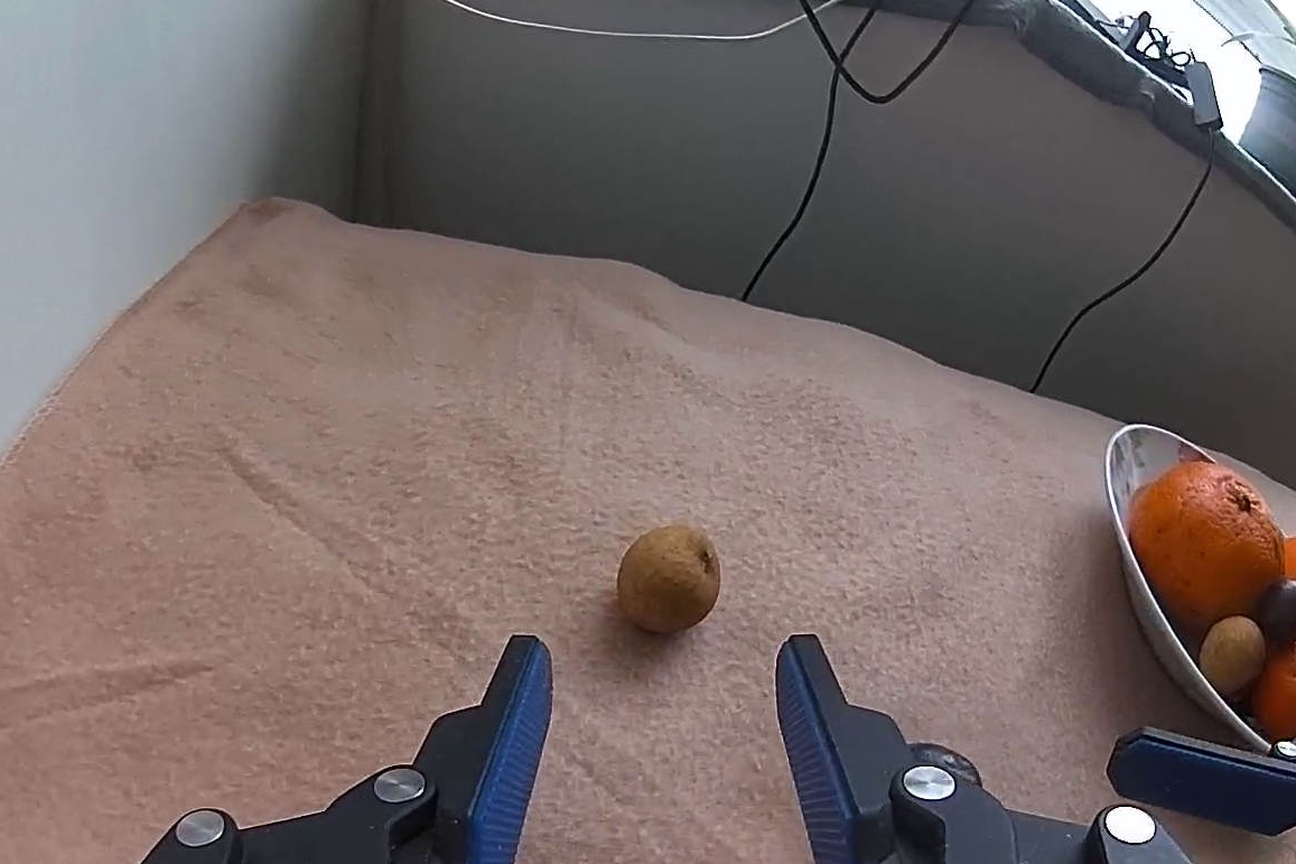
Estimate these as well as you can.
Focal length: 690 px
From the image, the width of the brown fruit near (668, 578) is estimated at 0.025m.
